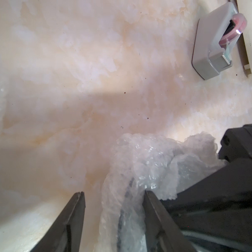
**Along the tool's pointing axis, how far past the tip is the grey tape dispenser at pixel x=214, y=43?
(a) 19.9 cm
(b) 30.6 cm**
(a) 19.9 cm

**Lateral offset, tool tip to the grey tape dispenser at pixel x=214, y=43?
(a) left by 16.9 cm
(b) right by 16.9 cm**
(b) right by 16.9 cm

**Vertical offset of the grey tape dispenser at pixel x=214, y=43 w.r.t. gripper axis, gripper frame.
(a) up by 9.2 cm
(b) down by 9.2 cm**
(a) up by 9.2 cm

